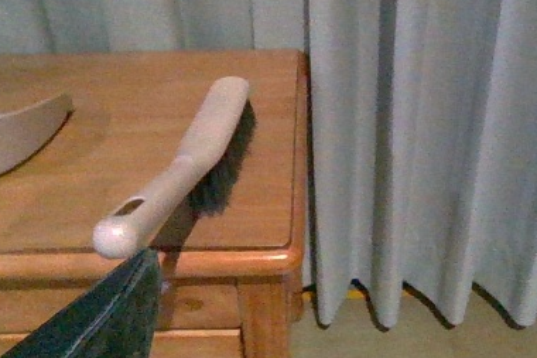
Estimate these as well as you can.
To get my fingers lined up with the brush at (177,169), which way and how far do I move sideways (centimeters)?
12.1 cm left.
The brush at (177,169) — how far ahead of the fingertips along the approach axis (centimeters)?
25.1 cm.
